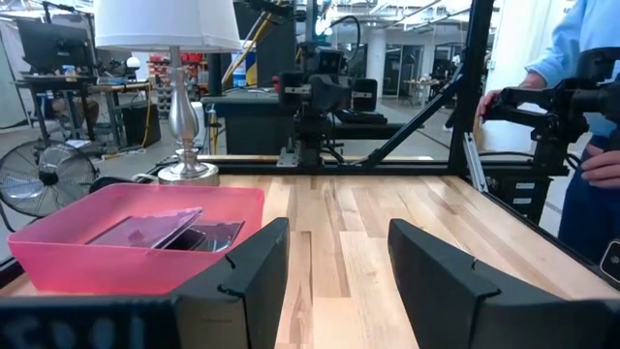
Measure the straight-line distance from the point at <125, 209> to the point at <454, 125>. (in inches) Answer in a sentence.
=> Measured in 3D, the distance from the point at <125, 209> to the point at <454, 125> is 26.1 inches.
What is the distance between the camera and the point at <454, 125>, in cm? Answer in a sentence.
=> The depth of the point at <454, 125> is 69.6 centimetres.
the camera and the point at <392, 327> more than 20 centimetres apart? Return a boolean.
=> true
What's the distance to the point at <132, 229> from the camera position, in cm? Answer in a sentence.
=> The distance from the camera to the point at <132, 229> is 42.6 centimetres.
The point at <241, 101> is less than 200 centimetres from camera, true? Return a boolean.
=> true
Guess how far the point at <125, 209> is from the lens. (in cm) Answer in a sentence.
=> The z-distance from the camera to the point at <125, 209> is 47.9 centimetres.
